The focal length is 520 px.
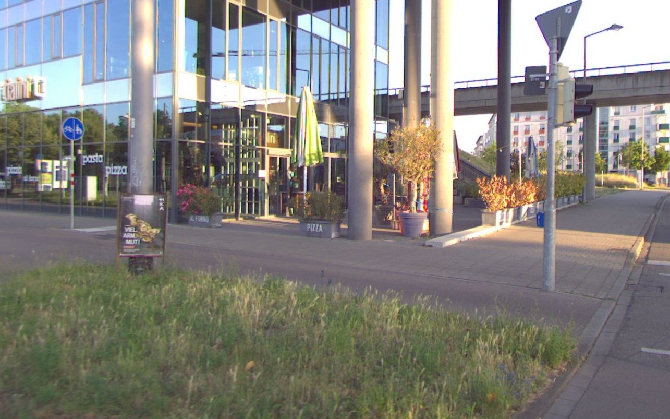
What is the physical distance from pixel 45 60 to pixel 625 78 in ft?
91.5

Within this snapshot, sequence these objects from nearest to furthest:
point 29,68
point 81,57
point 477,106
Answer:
point 81,57
point 29,68
point 477,106

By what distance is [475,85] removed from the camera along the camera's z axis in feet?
105

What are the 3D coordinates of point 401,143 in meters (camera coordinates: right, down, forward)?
(1.67, -1.58, 12.80)

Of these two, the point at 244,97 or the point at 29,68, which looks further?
the point at 29,68

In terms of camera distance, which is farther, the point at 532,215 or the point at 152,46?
the point at 532,215

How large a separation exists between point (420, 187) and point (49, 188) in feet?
125

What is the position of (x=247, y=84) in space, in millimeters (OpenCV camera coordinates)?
(-3058, -4226, 18122)

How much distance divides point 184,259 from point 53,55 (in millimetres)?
14129

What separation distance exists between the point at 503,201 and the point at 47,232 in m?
11.9

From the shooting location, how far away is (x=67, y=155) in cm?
4025

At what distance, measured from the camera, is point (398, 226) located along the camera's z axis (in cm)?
1525

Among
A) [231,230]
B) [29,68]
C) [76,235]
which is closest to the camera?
[76,235]

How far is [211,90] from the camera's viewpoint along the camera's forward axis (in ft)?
55.2

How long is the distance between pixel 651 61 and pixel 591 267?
2339 centimetres

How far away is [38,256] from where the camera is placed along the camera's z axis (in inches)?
362

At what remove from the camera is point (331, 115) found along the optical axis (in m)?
22.4

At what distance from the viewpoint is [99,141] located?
63.1 m

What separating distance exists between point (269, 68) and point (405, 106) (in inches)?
213

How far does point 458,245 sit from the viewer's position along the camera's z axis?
10.9 m

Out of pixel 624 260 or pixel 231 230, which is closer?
pixel 624 260

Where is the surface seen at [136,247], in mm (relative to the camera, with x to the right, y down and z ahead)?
(-2861, 520, 7679)

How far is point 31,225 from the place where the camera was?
14739 mm
